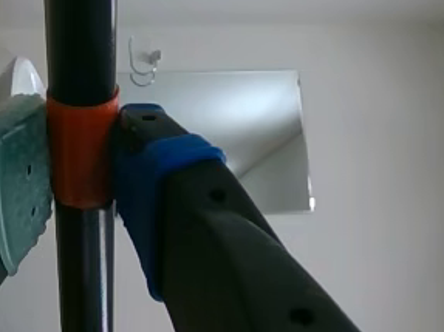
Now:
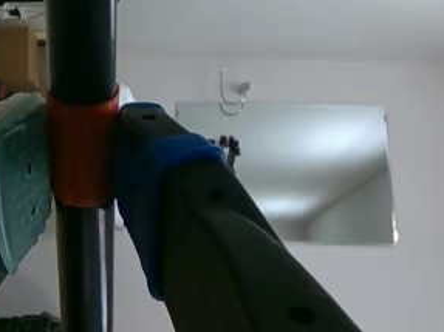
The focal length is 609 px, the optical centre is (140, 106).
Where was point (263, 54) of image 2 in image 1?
[173, 20]
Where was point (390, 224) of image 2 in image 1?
[306, 190]
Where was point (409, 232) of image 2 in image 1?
[325, 197]
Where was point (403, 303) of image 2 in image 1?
[321, 268]
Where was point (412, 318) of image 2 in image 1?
[330, 283]
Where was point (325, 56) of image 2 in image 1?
[237, 20]
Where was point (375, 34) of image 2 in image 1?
out of view
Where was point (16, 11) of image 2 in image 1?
out of view
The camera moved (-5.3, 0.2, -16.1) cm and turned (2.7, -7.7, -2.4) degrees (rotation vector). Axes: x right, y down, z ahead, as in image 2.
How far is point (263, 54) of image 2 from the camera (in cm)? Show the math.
Match in image 1: (173, 20)
Lens distortion: small
Corrected for the turn = (173, 20) rotated by (-2.7, 7.7, 2.4) degrees = (259, 51)
Parallax in x = 259 − 263 = -4 px, too small to triangulate
Depth ≈ 277.6 cm
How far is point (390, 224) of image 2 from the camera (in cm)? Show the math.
Match in image 1: (306, 190)
Lens distortion: small
Corrected for the turn = (306, 190) rotated by (-2.7, 7.7, 2.4) degrees = (395, 233)
Parallax in y = 233 − 224 = 9 px, too small to triangulate
Depth ≈ 259.1 cm
